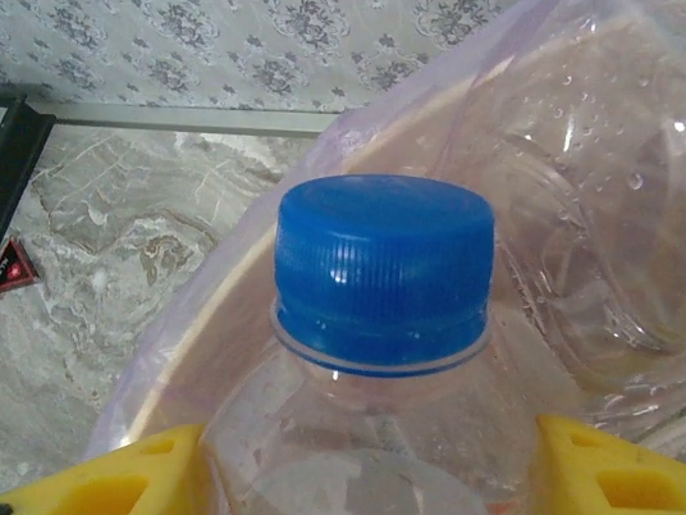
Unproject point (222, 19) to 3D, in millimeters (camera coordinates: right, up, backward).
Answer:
(-98, 193, -409)

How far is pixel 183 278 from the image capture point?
1.503 ft

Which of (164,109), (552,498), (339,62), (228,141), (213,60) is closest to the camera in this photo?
(552,498)

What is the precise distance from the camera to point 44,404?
452 millimetres

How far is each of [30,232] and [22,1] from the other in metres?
0.217

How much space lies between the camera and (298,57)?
1.418 ft

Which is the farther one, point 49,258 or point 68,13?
point 49,258

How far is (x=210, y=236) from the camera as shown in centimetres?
46.7

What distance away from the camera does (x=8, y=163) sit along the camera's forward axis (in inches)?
20.89

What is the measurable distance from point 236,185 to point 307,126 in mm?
89

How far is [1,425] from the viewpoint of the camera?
0.455 metres

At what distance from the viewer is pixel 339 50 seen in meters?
0.412

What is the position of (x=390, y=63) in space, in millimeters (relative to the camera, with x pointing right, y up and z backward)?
(40, 160, -412)

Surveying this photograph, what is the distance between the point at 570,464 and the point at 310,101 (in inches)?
18.14

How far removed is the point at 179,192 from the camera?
49.3 cm

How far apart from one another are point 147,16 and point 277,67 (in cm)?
11.3

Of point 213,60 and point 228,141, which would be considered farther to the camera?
point 228,141
